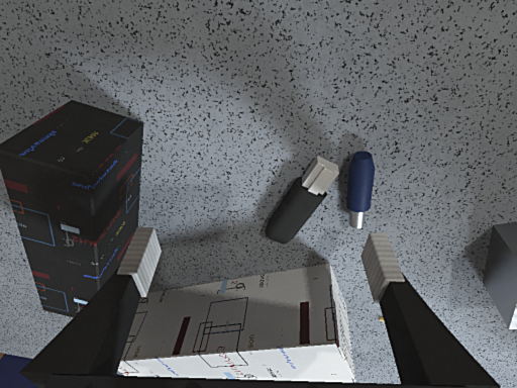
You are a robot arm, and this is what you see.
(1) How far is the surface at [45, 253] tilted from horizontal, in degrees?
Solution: Approximately 0 deg.
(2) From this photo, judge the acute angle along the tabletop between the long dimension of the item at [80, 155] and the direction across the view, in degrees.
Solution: Approximately 74 deg.
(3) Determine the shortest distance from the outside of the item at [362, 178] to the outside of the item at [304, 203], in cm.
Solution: Approximately 0.5 cm.
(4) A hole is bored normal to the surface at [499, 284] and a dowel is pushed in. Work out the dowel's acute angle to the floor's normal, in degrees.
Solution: Approximately 90 deg.
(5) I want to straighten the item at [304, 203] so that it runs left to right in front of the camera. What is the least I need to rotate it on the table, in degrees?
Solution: Approximately 66 deg.
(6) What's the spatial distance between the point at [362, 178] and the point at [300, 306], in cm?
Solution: Approximately 8.5 cm.
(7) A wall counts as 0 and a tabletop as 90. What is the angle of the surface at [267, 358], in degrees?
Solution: Approximately 90 deg.
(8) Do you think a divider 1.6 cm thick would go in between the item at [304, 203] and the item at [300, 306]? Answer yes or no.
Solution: Yes.
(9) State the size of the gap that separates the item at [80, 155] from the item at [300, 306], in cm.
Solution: Approximately 3.4 cm.
